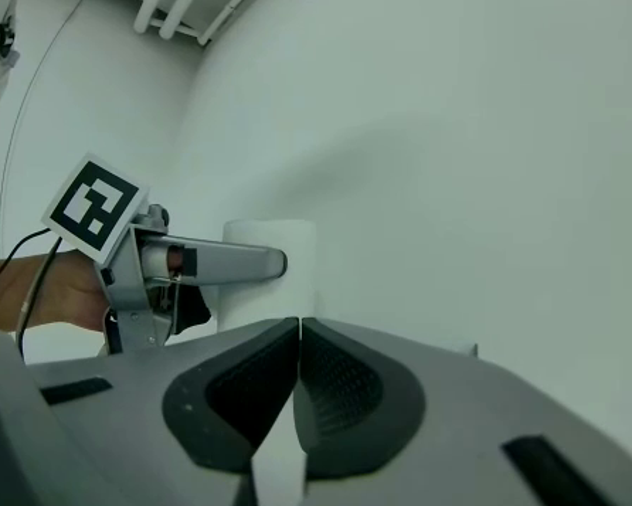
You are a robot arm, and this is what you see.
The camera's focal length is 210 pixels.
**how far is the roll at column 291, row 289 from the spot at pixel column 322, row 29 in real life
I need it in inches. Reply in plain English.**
Taking depth into account, the spot at pixel column 322, row 29 and the roll at column 291, row 289 are 21.8 in apart.

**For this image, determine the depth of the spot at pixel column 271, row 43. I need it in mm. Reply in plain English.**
Measured from the camera, the spot at pixel column 271, row 43 is 453 mm away.

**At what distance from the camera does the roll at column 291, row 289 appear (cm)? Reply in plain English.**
Along the camera's viewing axis, the roll at column 291, row 289 is 16.8 cm out.

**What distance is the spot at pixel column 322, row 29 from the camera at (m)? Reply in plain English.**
The range from the camera to the spot at pixel column 322, row 29 is 0.328 m.

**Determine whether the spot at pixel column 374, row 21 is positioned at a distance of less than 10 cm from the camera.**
nope

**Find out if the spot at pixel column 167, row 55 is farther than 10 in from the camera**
yep

